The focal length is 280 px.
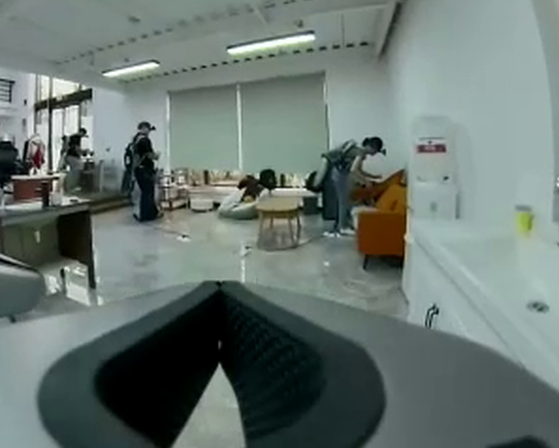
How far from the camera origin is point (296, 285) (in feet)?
8.46

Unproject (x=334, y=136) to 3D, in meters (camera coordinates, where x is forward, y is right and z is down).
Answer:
(4.791, 0.973, -1.458)

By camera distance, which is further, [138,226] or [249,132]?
[249,132]

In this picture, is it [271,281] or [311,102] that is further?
[311,102]

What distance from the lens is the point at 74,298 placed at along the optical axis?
6.489 feet

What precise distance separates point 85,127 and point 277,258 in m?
3.92

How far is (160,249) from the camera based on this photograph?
3.36m

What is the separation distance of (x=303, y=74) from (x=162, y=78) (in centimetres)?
254.9

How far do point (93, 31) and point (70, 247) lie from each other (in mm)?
3049

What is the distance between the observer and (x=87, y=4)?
210.2cm

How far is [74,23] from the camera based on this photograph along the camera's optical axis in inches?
95.00

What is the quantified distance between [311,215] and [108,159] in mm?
3912

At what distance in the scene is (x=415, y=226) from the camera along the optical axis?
1.26 meters

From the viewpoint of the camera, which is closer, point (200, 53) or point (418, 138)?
point (418, 138)

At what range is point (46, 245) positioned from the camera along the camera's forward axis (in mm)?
1884

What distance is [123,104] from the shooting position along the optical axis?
459.6 cm

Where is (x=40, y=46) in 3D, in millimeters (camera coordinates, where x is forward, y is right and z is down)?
(2786, -3624, -2555)

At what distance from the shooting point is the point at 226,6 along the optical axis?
273.7 centimetres

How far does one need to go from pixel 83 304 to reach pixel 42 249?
0.56 metres

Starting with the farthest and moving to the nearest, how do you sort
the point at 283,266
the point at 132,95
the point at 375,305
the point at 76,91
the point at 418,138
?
1. the point at 132,95
2. the point at 76,91
3. the point at 283,266
4. the point at 375,305
5. the point at 418,138

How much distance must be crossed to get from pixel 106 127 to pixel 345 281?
468.4 cm

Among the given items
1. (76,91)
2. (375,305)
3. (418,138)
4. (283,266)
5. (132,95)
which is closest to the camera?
(418,138)

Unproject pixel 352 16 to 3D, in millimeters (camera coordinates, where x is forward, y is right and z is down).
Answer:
(3231, 1137, -2722)
